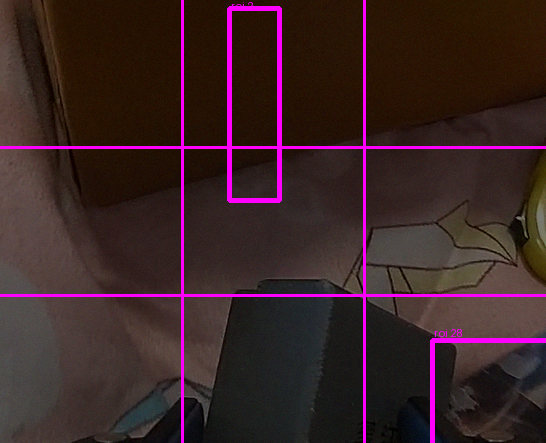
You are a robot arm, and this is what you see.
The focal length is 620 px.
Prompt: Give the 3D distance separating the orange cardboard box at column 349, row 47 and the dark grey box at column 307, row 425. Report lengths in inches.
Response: 3.6 inches

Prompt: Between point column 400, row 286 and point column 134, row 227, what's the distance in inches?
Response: 3.5 inches

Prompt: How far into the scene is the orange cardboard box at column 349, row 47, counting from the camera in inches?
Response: 5.8 inches

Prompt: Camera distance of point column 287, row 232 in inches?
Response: 7.9 inches

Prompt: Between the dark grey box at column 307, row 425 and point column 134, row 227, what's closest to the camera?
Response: The dark grey box at column 307, row 425

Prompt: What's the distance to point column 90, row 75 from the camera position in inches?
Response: 4.7 inches

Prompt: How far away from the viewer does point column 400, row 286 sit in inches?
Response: 8.0 inches

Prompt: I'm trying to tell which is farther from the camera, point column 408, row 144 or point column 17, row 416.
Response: Point column 408, row 144

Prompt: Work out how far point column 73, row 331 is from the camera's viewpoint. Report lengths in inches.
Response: 5.6 inches

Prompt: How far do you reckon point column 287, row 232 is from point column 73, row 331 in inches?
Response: 3.2 inches

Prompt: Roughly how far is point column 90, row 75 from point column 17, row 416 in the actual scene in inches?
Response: 3.0 inches

